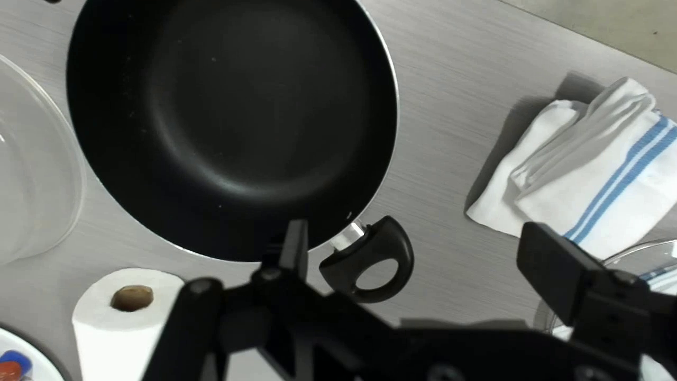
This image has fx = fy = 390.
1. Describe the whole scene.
A black pan with a looped black handle sits on a grey surface, with a clear round container to its left and a white paper roll below it. To the right is a folded white cloth with blue stripes, and another clear round item is partly visible at the lower right. Dark gripper parts cover much of the bottom of the view.
2. what depth is the pot at pixel <264, 106> at
It's 38.1 cm away.
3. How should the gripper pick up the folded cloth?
Pinch a raised fold of the fabric from above and lift it gently.
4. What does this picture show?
A robot gripper is above a table holding a black pan, a folded cloth, a paper roll and some dishes.
